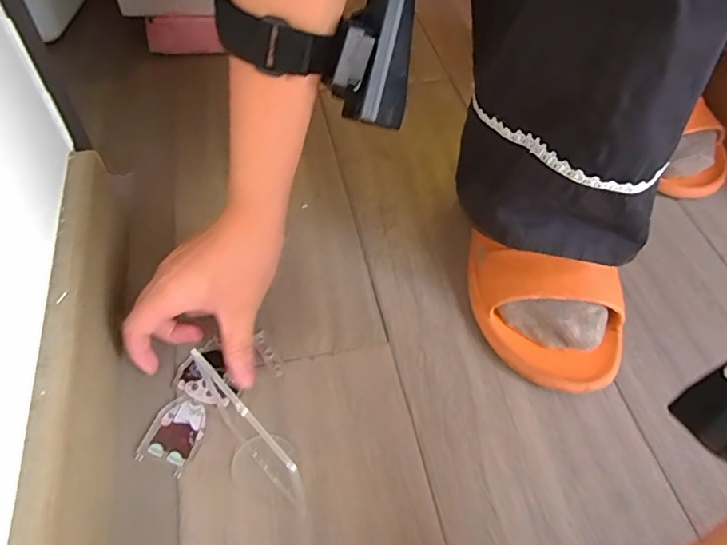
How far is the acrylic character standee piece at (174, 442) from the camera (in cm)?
32.3
